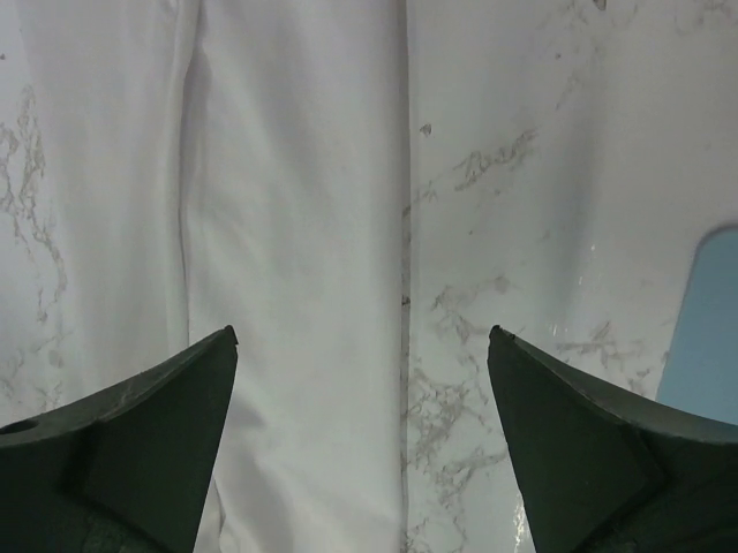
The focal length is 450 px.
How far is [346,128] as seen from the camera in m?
0.208

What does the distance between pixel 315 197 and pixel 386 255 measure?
1.77 inches

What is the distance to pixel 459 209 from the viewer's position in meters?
0.202

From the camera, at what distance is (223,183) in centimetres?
23.3

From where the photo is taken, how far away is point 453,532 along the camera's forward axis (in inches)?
9.66

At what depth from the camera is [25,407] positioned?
326 millimetres

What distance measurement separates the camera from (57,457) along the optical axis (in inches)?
2.48

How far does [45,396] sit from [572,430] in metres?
0.357

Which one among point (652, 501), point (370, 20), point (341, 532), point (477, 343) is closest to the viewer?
point (652, 501)

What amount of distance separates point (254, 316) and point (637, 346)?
18.7cm

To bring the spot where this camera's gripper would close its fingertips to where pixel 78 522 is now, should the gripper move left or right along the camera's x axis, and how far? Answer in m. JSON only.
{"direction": "left", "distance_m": 0.042}

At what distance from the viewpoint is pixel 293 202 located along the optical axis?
0.224 metres

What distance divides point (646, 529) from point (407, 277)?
15.6 centimetres

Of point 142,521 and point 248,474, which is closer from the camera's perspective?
point 142,521

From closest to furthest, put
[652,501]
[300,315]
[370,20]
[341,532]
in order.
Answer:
1. [652,501]
2. [370,20]
3. [300,315]
4. [341,532]

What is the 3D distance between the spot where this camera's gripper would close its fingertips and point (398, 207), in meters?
0.082

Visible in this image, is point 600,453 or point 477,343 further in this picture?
point 477,343

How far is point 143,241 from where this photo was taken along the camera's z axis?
0.257 metres

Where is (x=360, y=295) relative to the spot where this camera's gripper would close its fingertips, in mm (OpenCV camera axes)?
(-1, -12, 77)

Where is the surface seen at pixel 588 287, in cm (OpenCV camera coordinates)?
(9.6, 0.4, 19.4)

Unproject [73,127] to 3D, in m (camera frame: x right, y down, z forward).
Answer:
(-0.166, -0.085, 0.252)

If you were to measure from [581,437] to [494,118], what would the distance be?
0.143 m

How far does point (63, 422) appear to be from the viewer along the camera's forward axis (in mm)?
76

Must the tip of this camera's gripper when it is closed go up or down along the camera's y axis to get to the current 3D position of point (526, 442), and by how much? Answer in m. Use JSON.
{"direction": "down", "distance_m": 0.021}

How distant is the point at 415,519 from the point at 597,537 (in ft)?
0.632

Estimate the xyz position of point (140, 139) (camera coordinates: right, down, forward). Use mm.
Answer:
(-122, -74, 241)

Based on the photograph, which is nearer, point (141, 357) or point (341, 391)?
point (341, 391)
